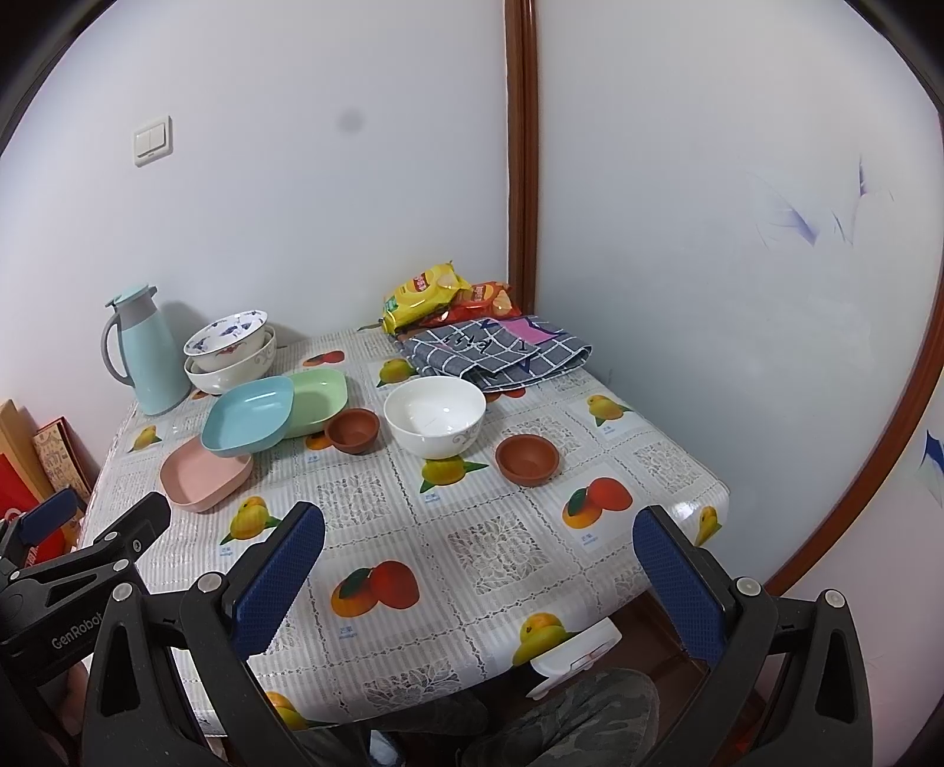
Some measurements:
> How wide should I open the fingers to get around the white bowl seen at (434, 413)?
11.6cm
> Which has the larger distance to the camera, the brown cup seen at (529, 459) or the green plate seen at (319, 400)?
The green plate
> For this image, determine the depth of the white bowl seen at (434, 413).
47.4cm
